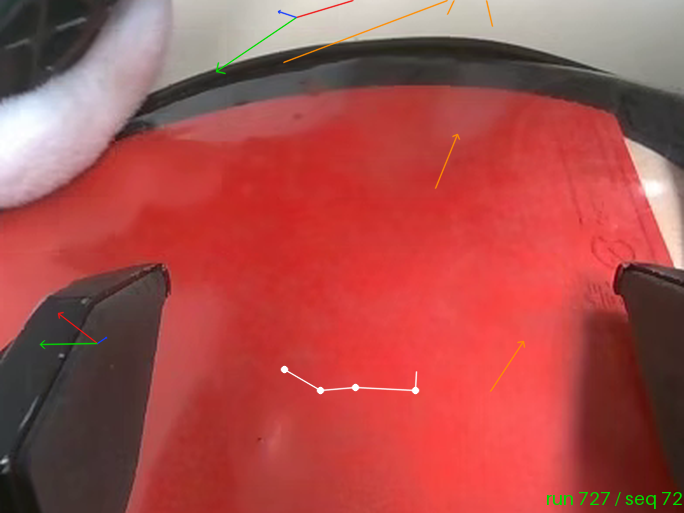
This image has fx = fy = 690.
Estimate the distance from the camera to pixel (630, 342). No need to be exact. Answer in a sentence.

The camera is 4 inches from pixel (630, 342).

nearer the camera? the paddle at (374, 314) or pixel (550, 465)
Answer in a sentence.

Pretty sure it's pixel (550, 465).

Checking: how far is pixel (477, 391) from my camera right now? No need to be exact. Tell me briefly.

4 inches or so.

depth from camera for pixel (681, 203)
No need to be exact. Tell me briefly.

Looks like 5 inches.

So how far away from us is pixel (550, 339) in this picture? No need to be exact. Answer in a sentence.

It's 4 inches away.

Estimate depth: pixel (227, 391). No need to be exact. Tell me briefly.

Close to 4 inches.

